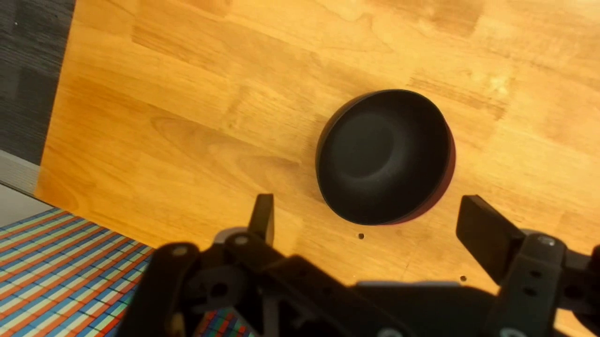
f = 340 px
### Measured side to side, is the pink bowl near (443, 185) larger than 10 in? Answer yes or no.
no

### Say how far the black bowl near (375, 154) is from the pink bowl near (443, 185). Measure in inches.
About 3.9 in apart.

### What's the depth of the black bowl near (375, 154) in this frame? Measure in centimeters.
The camera is 48.2 cm from the black bowl near (375, 154).

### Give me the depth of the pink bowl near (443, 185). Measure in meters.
The pink bowl near (443, 185) sits about 0.433 m away.

